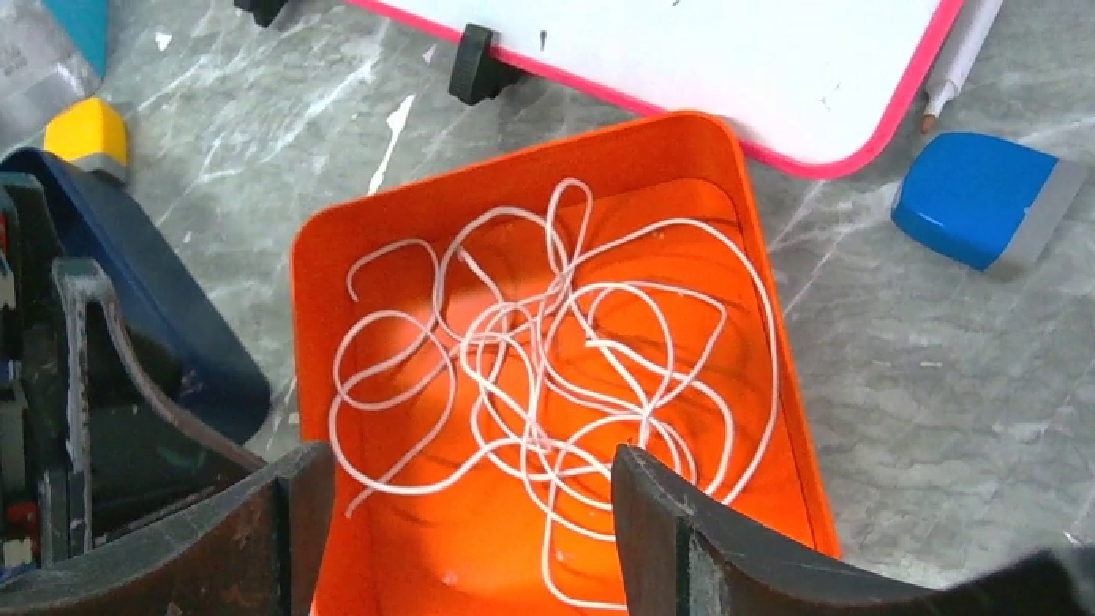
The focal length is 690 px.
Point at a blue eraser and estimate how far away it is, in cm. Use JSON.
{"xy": [989, 190], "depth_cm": 25.0}
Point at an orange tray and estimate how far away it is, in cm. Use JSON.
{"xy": [432, 591], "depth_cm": 29.8}
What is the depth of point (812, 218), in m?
0.29
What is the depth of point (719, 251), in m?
0.29
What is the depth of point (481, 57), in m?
0.30
